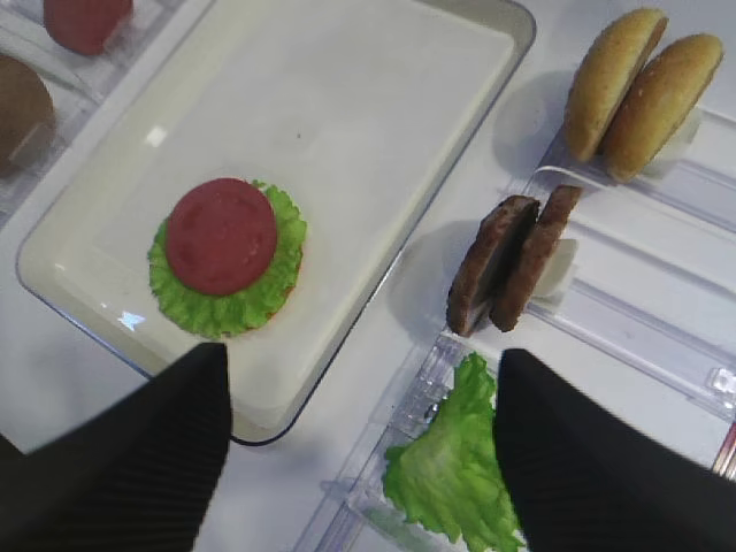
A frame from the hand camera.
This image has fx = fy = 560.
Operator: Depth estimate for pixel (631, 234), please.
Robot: approx. 371 mm
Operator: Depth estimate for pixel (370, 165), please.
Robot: approx. 416 mm
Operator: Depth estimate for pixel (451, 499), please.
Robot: approx. 291 mm
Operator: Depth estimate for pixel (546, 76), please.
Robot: approx. 418 mm
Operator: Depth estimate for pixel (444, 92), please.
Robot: approx. 426 mm
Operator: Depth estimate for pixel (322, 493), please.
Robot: approx. 351 mm
